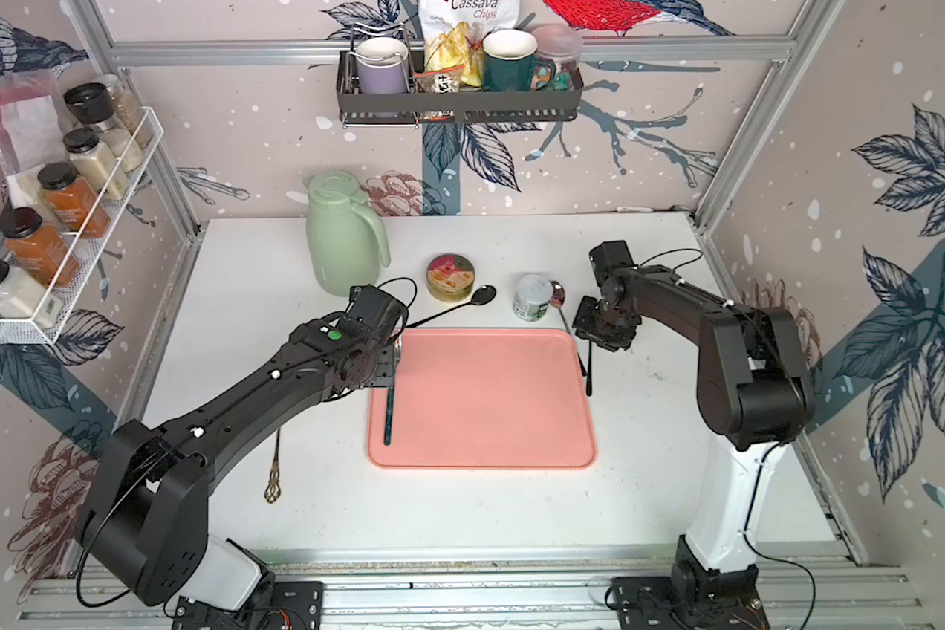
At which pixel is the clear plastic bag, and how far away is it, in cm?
(29, 118), 71.5 cm
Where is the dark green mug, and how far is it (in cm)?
(512, 59), 81.7 cm
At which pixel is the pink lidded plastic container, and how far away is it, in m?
(564, 44), 0.861 m
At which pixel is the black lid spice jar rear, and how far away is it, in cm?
(91, 102), 79.8 cm
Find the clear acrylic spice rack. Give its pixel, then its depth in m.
(34, 314), 0.632 m
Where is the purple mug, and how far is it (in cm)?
(381, 62), 80.5 cm
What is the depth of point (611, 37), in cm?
96.9
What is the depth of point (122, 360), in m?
1.015
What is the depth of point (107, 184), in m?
0.783
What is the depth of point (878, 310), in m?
0.808
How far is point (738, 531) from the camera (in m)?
0.612
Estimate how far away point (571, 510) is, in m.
0.843
